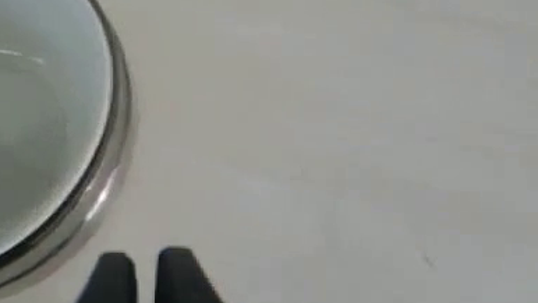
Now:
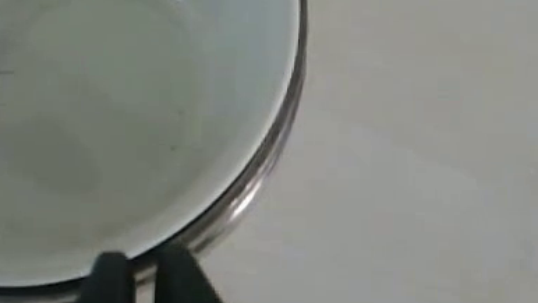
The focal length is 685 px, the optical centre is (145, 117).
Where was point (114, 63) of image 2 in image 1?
[9, 116]
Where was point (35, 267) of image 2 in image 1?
out of view
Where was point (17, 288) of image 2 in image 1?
out of view
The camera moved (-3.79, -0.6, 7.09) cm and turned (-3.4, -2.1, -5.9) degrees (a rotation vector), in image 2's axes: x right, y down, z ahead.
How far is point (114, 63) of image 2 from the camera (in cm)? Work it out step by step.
In image 1: (9, 116)
Lens distortion: small
Without the rotation = (9, 116) rotated by (3.4, 2.1, 5.9) degrees = (37, 63)
Parallax in x = 37 - 114 = -77 px
Pixels from centre = 37 - 145 = -108 px
Depth = (focal length × move right - pixels from centre × move ahead) / parallax = (685 × (-3.79) - (-108) × 7.09) / (-77) = (-2596.15 - (-765.72)) / (-77) = -1830.43 / (-77) = 23.8 cm
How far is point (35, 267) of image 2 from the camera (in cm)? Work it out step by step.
In image 1: out of view, so can't triangulate
Depth ≈ 15.7 cm
